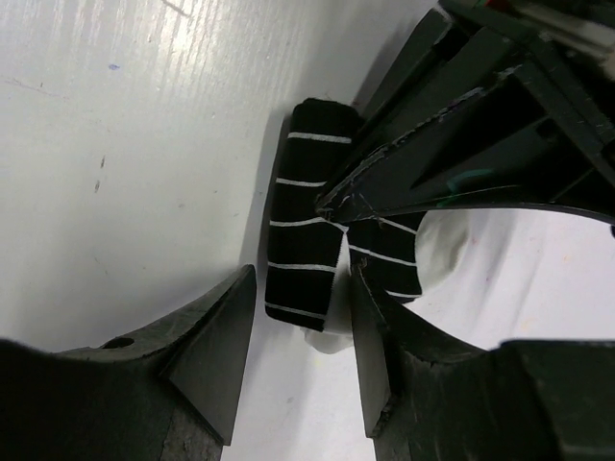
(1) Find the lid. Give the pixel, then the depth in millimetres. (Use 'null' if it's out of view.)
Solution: null
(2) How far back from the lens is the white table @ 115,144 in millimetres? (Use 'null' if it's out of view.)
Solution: 119 mm.
